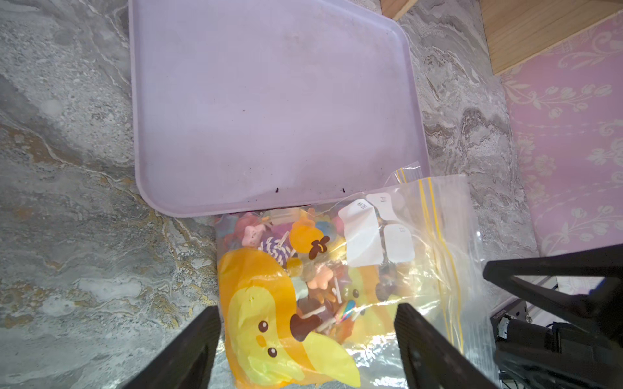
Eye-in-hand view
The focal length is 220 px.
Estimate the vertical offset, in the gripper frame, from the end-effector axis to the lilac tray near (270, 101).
up by 6.2 cm
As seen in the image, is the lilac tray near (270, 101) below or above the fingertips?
above
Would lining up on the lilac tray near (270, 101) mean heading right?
no
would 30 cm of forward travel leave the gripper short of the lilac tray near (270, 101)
no
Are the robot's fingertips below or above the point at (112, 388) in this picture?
above
